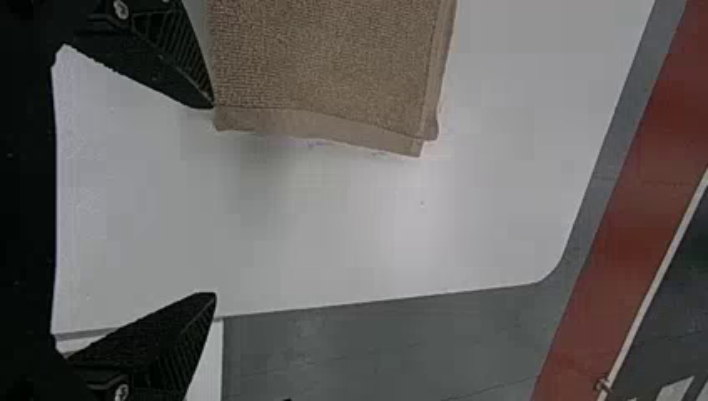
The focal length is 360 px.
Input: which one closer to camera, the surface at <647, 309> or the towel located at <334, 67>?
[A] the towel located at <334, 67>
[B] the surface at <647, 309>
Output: A
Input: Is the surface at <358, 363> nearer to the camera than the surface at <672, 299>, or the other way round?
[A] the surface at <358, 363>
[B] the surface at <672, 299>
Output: A
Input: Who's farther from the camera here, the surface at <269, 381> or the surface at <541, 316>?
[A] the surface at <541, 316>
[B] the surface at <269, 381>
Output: A
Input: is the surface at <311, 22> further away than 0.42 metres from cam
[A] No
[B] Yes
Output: A
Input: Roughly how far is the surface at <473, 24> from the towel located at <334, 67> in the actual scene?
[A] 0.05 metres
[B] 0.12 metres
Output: B
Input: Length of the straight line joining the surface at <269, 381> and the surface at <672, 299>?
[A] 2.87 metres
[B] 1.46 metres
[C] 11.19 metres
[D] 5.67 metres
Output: A
